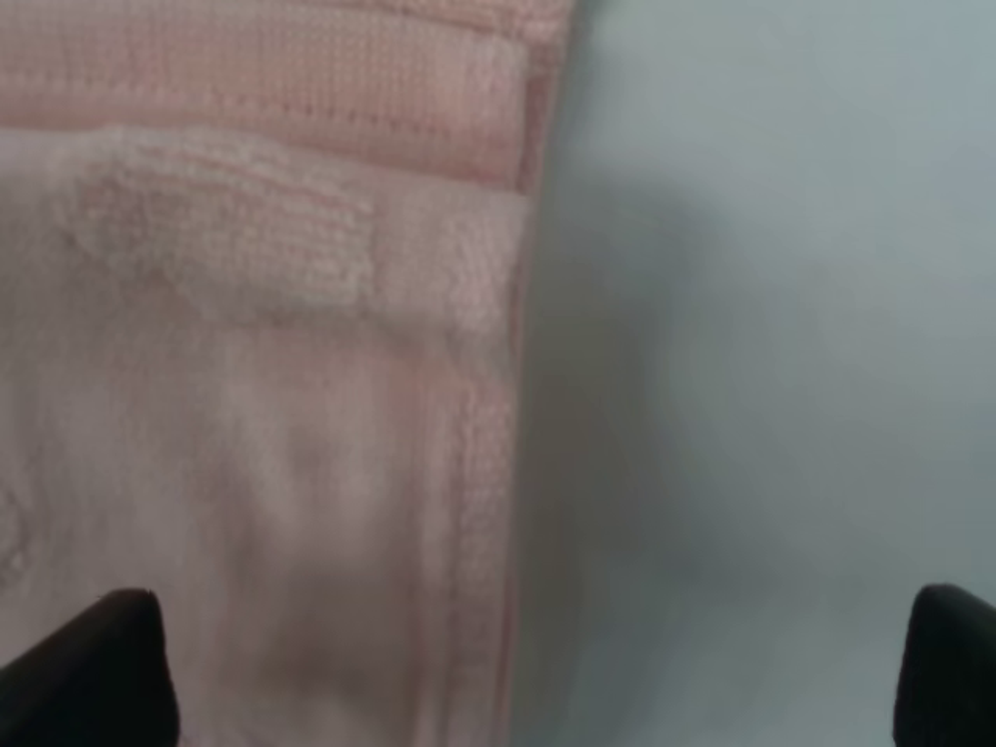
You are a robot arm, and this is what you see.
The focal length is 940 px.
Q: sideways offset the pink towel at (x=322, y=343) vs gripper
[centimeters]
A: 2.8 cm left
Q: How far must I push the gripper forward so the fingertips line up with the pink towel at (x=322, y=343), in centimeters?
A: 1.9 cm
